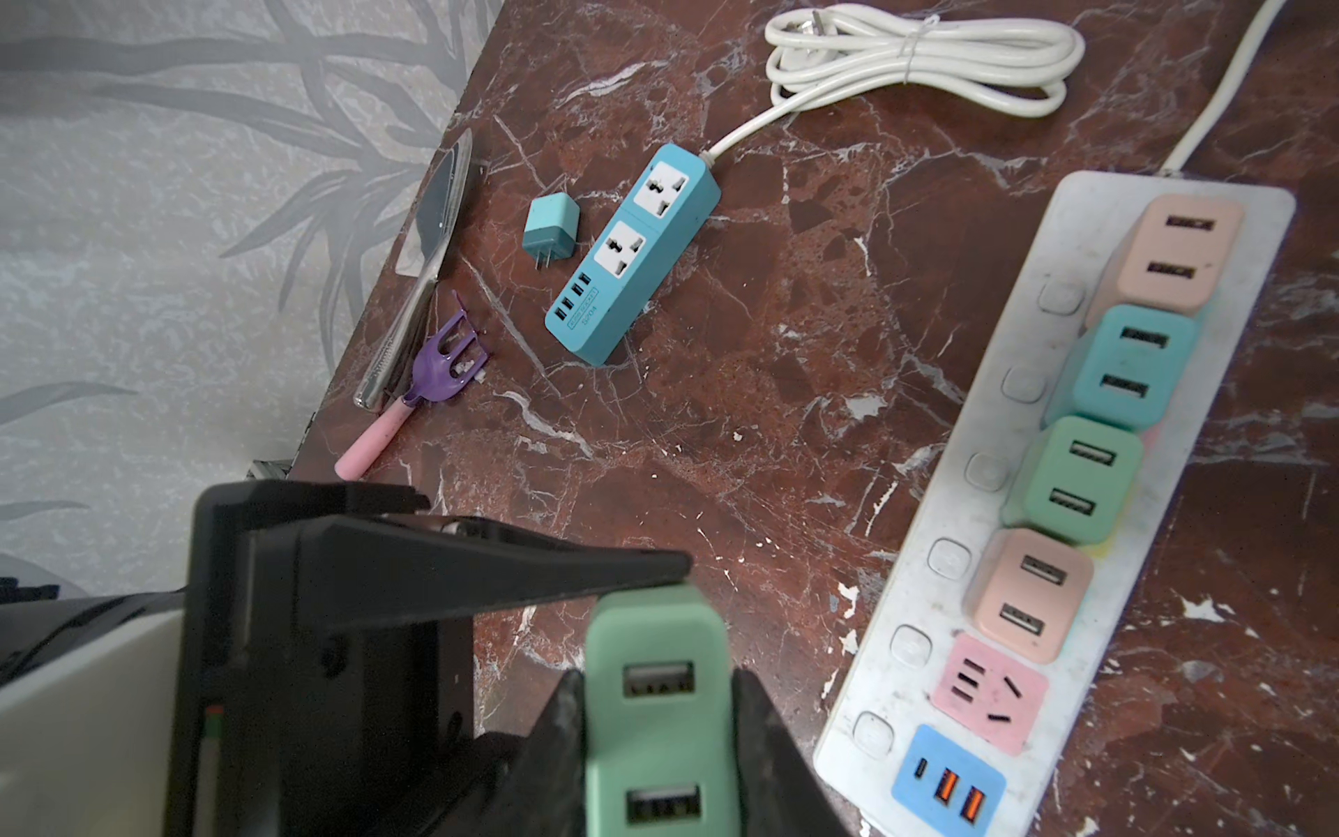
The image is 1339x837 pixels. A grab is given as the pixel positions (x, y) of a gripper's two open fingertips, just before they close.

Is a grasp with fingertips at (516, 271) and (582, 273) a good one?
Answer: No

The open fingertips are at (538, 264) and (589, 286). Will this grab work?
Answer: No

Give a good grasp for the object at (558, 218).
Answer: [[532, 271], [586, 195]]

